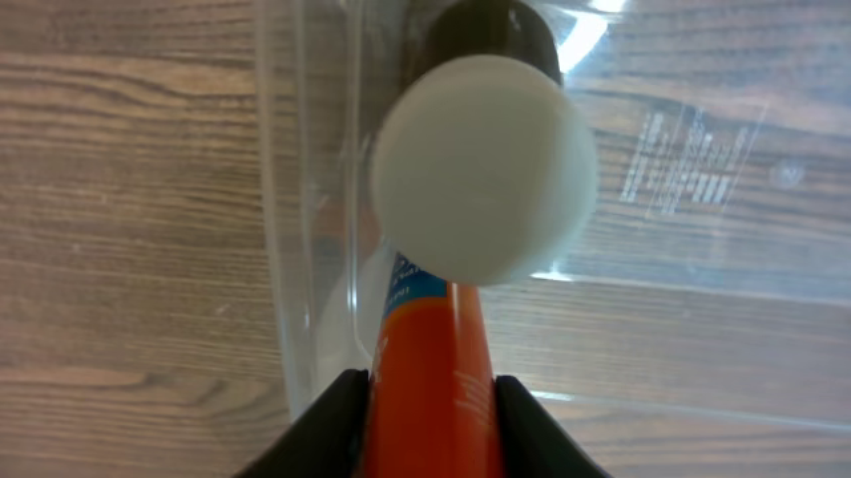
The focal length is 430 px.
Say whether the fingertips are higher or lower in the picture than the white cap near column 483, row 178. lower
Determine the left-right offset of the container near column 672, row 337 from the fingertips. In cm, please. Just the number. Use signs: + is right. 11.6
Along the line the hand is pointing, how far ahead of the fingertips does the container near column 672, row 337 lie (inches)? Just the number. 3.6
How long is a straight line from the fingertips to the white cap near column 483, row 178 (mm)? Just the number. 60
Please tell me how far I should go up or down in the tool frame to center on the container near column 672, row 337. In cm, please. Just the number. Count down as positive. 5.8
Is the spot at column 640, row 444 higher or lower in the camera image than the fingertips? lower
